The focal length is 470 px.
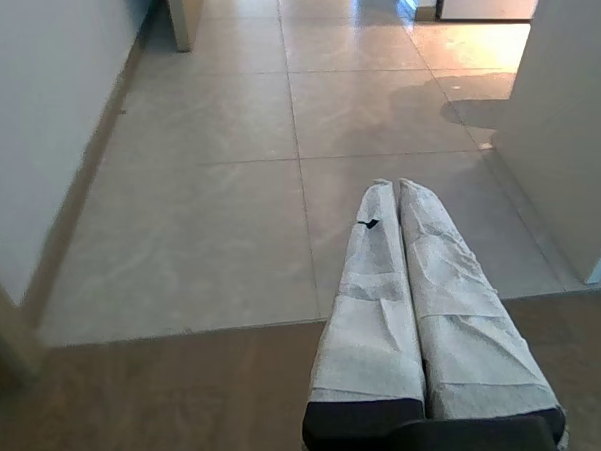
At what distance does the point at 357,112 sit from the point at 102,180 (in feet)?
2.839

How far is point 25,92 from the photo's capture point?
1092mm

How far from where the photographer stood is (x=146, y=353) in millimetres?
1009

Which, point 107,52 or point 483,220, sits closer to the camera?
point 483,220

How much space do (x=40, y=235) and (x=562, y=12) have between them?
1347 mm

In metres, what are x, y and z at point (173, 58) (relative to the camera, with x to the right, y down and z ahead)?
(-0.522, -0.698, 2.026)

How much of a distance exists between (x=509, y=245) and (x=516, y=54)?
1.285 m

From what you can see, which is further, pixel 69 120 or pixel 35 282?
pixel 69 120

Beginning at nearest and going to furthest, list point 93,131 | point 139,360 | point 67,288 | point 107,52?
point 139,360 → point 67,288 → point 93,131 → point 107,52

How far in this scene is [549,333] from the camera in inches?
39.53

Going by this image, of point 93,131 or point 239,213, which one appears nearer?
point 239,213

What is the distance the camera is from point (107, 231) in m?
1.271

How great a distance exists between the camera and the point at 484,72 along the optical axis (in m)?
1.947

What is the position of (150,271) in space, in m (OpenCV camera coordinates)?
(-0.352, 0.110, 1.168)

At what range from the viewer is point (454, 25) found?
2.333 metres

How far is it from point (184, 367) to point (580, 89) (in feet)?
3.577

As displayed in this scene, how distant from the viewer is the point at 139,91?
71.43 inches

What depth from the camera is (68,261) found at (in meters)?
1.198

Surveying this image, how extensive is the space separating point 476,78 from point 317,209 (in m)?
1.071

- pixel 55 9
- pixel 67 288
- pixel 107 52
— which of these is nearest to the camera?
pixel 67 288

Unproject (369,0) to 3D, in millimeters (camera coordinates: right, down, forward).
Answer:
(387, -1263, 2593)

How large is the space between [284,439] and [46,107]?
939 millimetres

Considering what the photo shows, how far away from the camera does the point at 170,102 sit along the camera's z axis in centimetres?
176.0
